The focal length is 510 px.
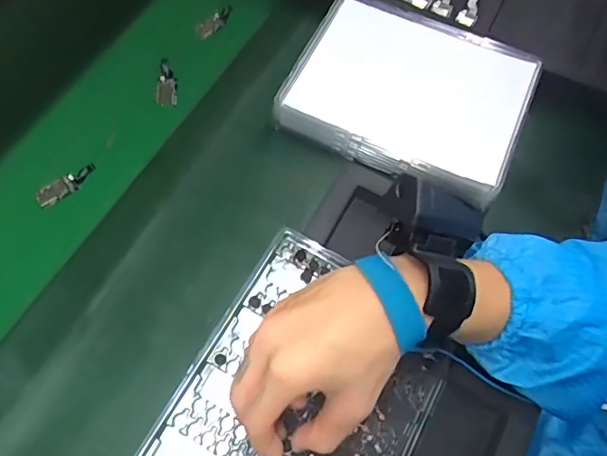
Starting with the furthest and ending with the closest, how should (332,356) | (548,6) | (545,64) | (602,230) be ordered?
(602,230) → (548,6) → (545,64) → (332,356)

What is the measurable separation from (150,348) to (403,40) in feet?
1.349

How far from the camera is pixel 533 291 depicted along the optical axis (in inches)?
12.88

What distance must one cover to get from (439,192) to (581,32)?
0.429 m

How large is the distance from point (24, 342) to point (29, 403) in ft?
0.161

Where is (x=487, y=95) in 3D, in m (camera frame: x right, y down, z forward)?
(0.212, -0.153, 0.593)

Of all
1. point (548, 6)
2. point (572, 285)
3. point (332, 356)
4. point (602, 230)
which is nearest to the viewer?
point (332, 356)

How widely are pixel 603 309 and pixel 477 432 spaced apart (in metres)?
0.141

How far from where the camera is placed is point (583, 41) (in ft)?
2.410

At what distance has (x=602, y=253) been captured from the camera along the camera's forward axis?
379 millimetres

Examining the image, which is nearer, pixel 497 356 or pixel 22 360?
pixel 497 356

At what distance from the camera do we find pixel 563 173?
553mm

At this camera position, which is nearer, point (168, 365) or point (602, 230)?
point (168, 365)

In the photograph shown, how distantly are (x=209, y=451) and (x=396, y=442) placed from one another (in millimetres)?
133

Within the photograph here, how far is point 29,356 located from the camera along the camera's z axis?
1.335 feet

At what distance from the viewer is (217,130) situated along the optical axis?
503 mm

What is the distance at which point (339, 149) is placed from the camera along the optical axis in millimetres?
487

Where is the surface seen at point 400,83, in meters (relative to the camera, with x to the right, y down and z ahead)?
(0.119, -0.178, 0.631)

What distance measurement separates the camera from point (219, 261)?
450mm

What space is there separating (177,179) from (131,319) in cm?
13.4

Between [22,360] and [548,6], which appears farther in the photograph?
[548,6]

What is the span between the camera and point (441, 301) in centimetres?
30.3

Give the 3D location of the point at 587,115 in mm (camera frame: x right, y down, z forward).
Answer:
(294, -117, 535)
